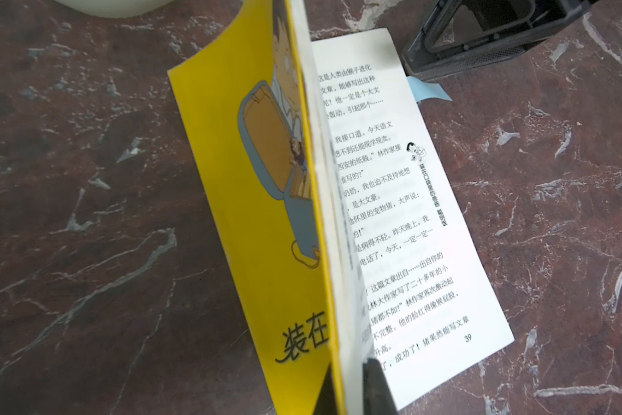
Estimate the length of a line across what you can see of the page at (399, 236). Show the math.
Real span ≈ 22.6 cm
Endpoints: (320, 40), (455, 374)
Span in the image = √((455 − 320)² + (374 − 40)²) = 360 px
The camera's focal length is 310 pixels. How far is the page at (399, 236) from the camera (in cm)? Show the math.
Depth = focal length × real span ÷ span in the image = 310 × 22.6 ÷ 360 = 19.5 cm
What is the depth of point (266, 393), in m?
0.167
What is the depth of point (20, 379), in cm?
14.1
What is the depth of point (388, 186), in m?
0.199
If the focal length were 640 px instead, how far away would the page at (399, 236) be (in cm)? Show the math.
Depth = focal length × real span ÷ span in the image = 640 × 22.6 ÷ 360 = 40.2 cm
